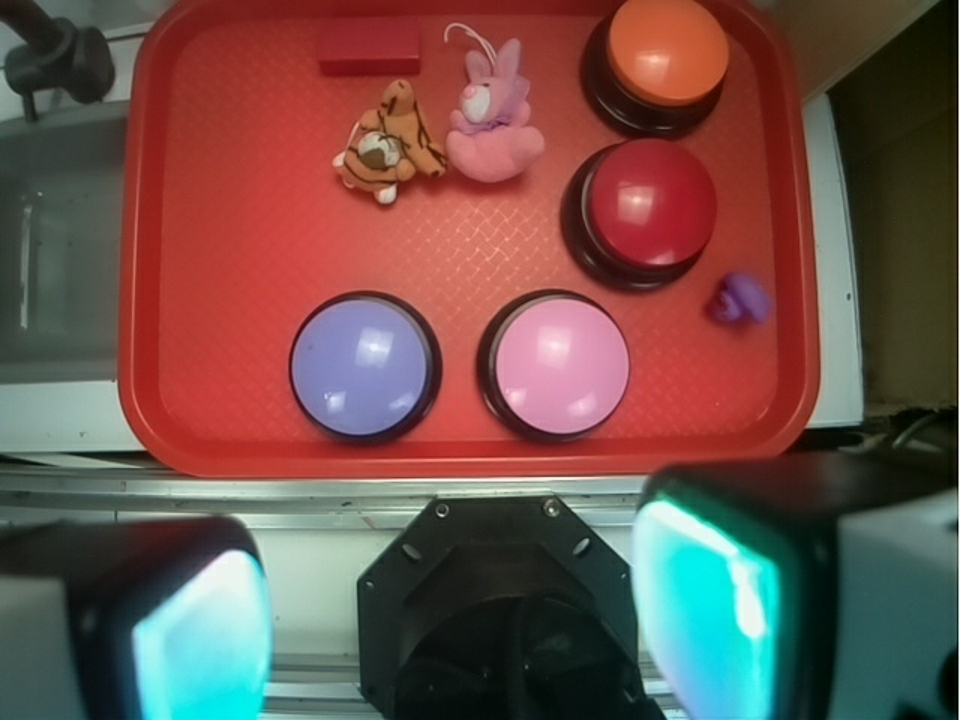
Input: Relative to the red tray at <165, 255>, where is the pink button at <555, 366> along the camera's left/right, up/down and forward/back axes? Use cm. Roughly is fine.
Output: 22 cm to the right, 7 cm down, 3 cm back
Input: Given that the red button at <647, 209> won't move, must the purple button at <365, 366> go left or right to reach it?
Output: Right
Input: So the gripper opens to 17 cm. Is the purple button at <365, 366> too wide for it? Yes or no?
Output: No
